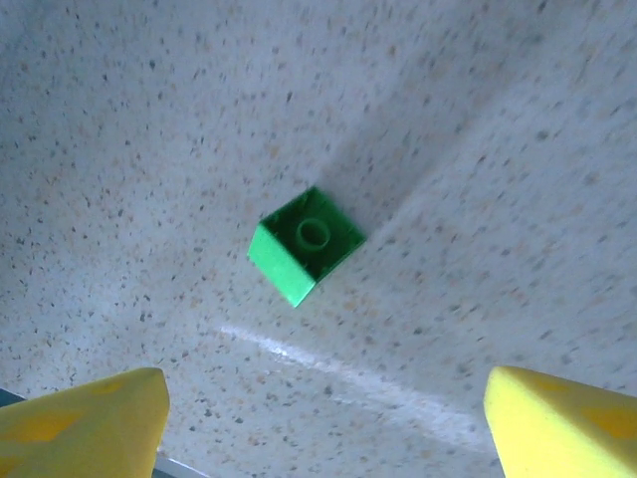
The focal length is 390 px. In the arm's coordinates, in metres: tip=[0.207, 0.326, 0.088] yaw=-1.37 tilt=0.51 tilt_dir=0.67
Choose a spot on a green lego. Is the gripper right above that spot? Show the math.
Green lego: at (306, 238)
Spot straight below the gripper: (369, 321)
Error right in the image ≈ -0.021 m
Error up in the image ≈ 0.036 m
Image right, in the arm's axes = (cos(yaw), sin(yaw)) = (cos(-1.37), sin(-1.37)) = (0.199, -0.980)
Image up, in the arm's axes = (-sin(yaw), cos(yaw)) = (0.980, 0.199)
Move = error right × image right + error up × image up = -0.021 × (0.199, -0.980) + 0.036 × (0.980, 0.199) = (0.031, 0.028) m
Target = tip + move = (0.207, 0.326) + (0.031, 0.028) = (0.238, 0.354) m
Distance to move = √(0.031² + 0.028²) = 0.042 m
Lined up (within 0.02 m)? 0.042 ≥ 0.02, so no
